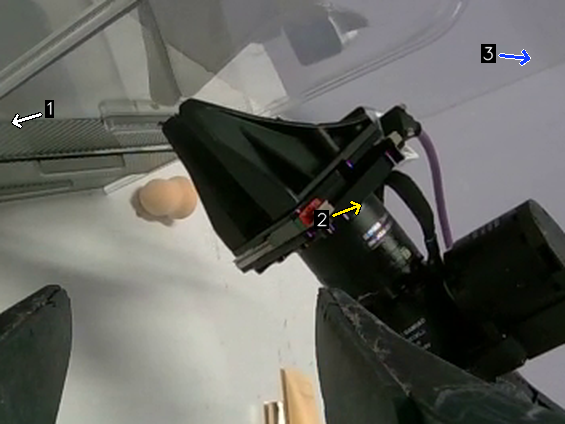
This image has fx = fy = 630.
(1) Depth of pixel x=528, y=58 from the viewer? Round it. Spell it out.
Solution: thirty-two inches
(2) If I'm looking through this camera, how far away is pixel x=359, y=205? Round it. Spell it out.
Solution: thirteen inches
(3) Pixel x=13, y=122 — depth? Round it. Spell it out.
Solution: ten inches
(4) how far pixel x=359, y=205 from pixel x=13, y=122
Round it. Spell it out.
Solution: seven inches
